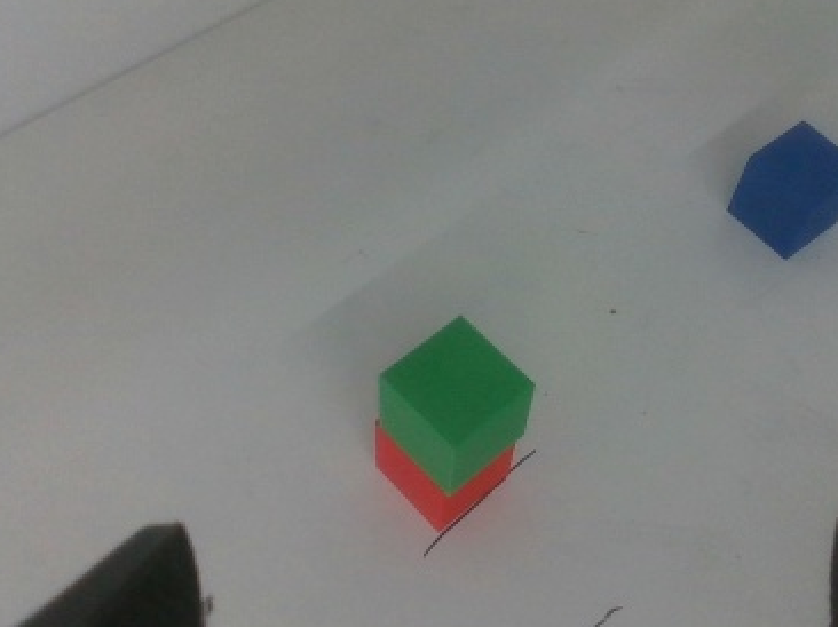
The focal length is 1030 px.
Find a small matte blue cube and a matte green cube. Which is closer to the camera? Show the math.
Small matte blue cube: at (800, 175), depth: about 60.9 cm
Matte green cube: at (454, 387), depth: about 45.0 cm
Depths: 45.0 < 60.9
Closer: matte green cube
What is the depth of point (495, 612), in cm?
50.8
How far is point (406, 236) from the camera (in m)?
0.638
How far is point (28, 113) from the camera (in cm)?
65.3
